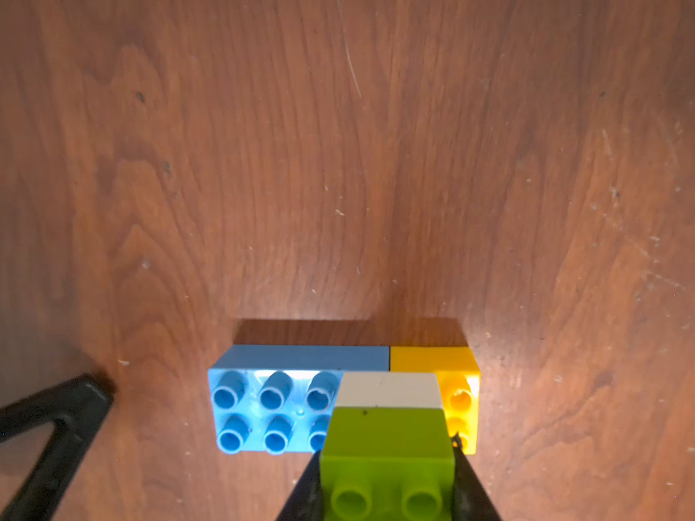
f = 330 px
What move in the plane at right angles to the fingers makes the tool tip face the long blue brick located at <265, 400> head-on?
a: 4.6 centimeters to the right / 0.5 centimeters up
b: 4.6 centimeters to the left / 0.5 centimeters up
b
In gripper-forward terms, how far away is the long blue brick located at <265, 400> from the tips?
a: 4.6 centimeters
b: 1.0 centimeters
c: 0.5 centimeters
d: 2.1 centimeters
d
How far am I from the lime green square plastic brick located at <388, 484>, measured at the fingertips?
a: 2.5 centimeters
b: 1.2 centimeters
a
